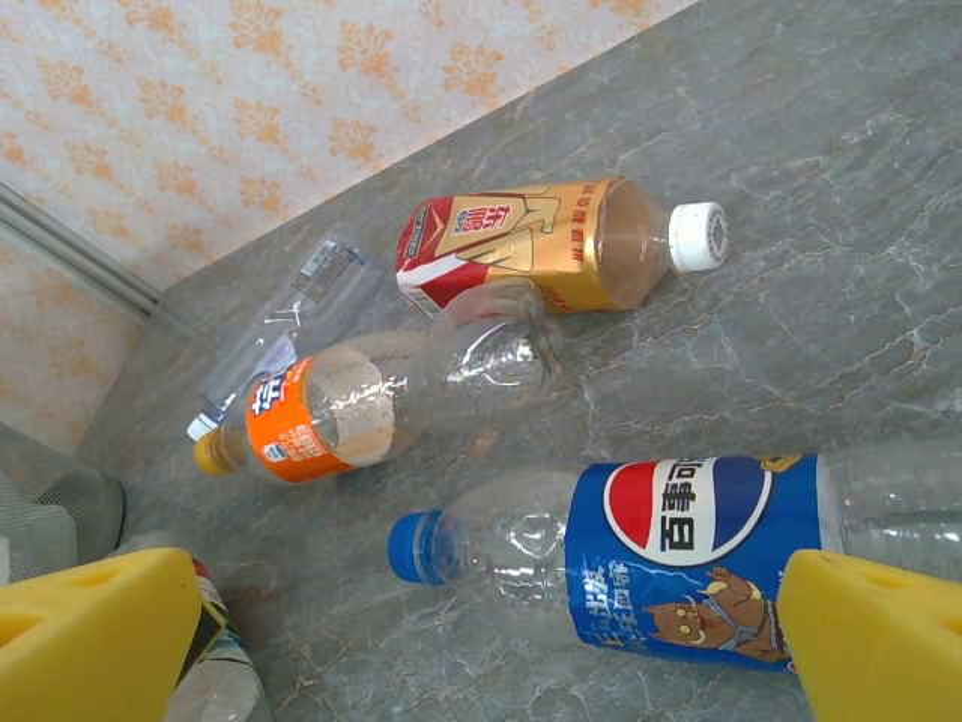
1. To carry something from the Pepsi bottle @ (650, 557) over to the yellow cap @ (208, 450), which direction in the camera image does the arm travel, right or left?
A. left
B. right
A
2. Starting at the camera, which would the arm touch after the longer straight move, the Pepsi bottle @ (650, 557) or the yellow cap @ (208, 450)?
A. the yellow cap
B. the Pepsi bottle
A
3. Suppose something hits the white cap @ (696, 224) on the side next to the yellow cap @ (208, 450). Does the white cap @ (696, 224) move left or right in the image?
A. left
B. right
B
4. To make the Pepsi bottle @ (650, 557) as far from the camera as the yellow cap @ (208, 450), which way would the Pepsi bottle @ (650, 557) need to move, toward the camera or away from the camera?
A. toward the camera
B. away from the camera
B
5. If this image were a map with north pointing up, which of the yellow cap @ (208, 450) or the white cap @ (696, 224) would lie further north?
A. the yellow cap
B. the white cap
B
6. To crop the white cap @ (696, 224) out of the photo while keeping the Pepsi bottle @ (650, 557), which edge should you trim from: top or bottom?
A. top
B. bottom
A
